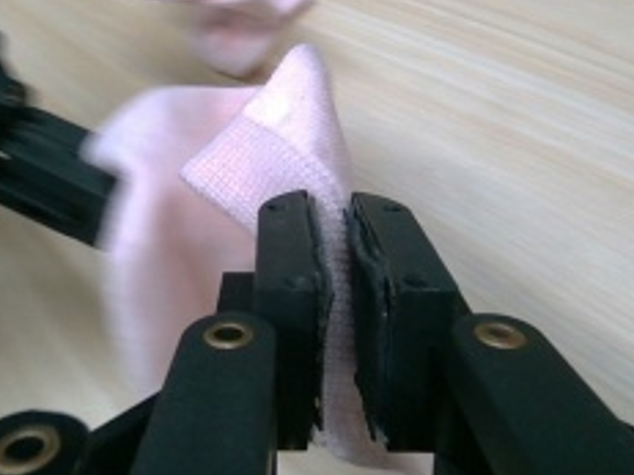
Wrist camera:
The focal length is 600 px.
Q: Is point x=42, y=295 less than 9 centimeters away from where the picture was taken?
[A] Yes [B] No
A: [B]
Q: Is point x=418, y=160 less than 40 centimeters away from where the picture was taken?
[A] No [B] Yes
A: [B]
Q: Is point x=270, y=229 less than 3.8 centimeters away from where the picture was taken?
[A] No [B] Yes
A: [A]
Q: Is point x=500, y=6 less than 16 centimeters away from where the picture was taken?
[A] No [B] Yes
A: [A]
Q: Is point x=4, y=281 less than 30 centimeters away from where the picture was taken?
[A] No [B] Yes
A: [B]
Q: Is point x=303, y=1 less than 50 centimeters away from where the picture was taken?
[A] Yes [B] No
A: [A]
